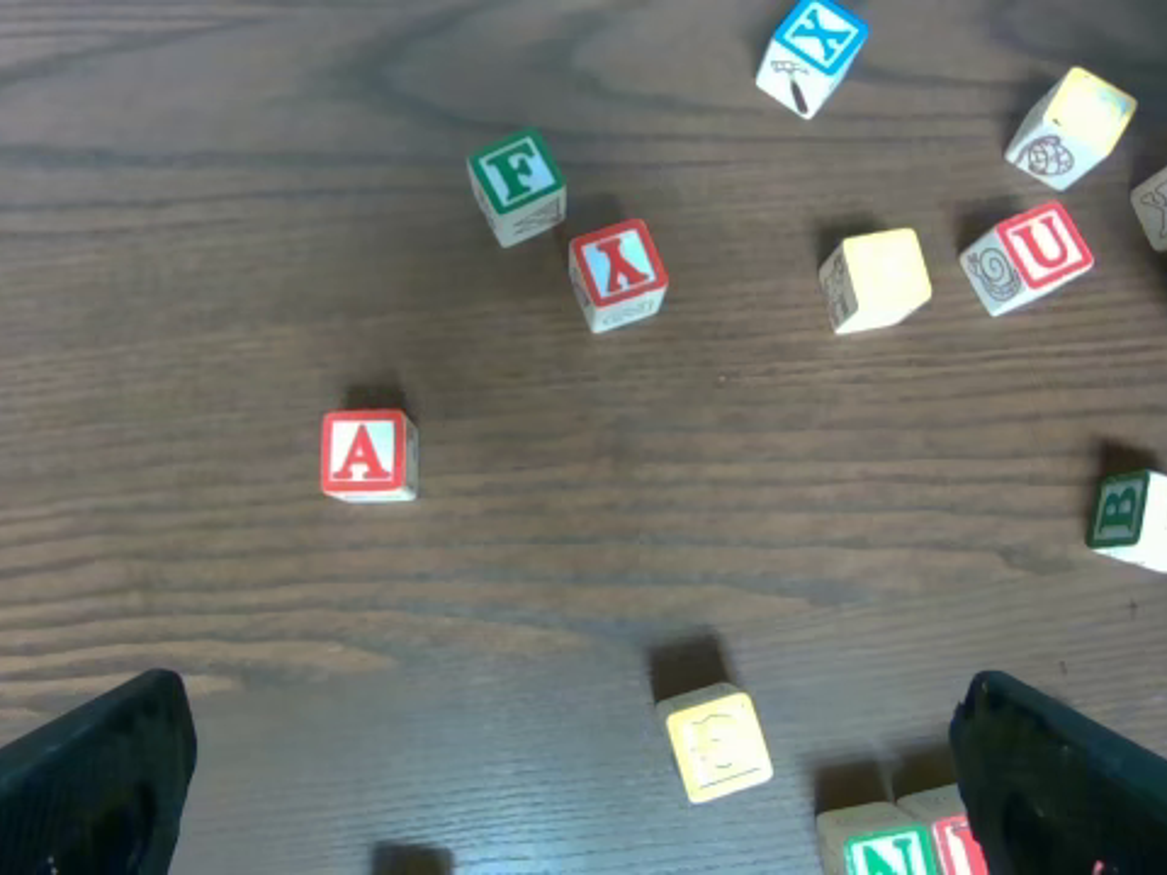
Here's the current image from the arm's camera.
For the yellow-faced cube seen at (711, 715) to get to the green-faced cube seen at (516, 173), it must be dragged across the image to the left.
Looking at the image, the red-lettered cube seen at (370, 450) is positioned relative to the green-faced cube seen at (516, 173) in this vertical direction: down.
To reach the yellow-faced cube seen at (711, 715), the red-lettered cube seen at (370, 450) would have to move horizontally in the image, toward the right.
The way the yellow-faced cube seen at (711, 715) must go, vertically in the frame, to land at the green-faced cube seen at (516, 173) is up.
